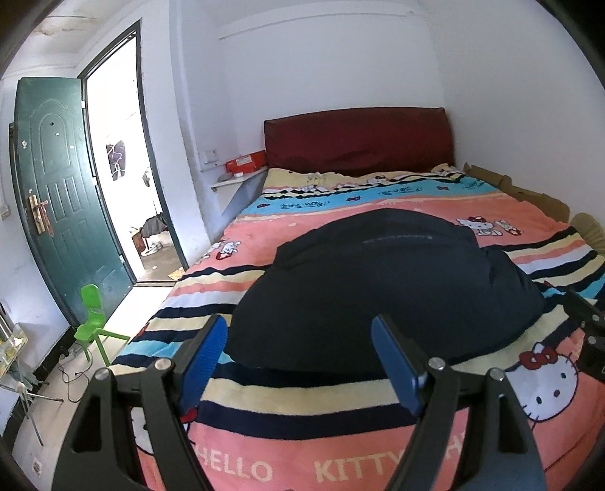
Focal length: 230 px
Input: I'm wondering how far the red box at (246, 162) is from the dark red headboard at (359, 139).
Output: 0.85 m
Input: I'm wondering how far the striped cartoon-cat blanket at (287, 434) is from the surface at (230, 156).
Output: 1.82 m
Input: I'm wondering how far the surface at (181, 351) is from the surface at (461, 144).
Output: 1.99 m
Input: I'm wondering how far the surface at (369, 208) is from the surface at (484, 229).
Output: 0.52 m
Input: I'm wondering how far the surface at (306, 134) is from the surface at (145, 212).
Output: 2.15 m
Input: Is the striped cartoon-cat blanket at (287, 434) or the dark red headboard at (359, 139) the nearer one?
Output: The striped cartoon-cat blanket
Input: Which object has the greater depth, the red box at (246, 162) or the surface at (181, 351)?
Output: The red box at (246, 162)
